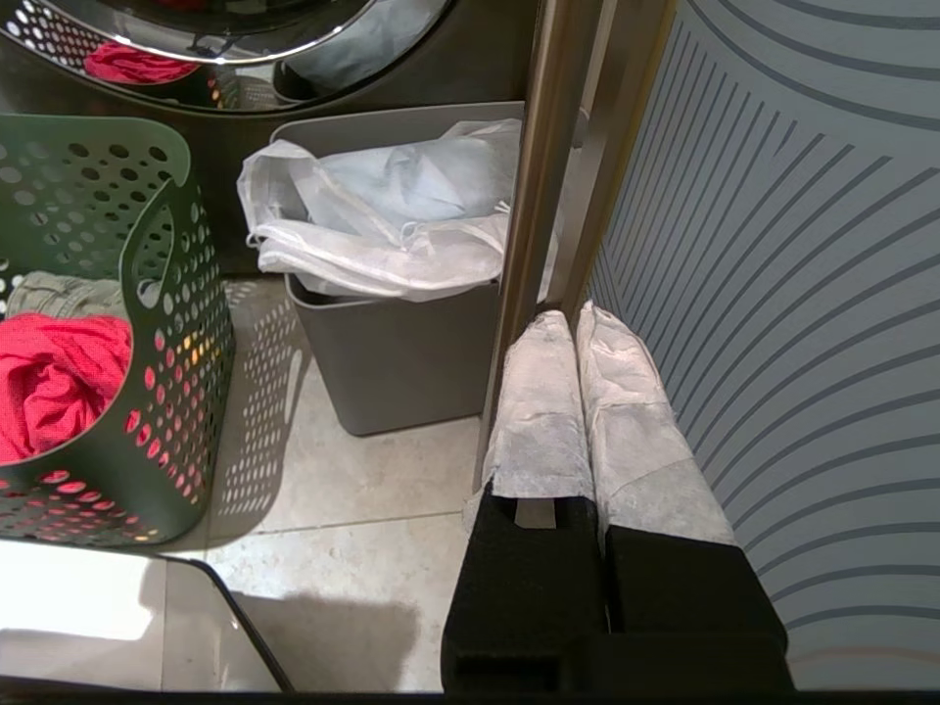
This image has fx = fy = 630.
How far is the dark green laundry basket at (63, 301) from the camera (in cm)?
62.1
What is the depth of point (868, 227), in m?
0.214
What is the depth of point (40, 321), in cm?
64.3
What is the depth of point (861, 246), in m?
0.218
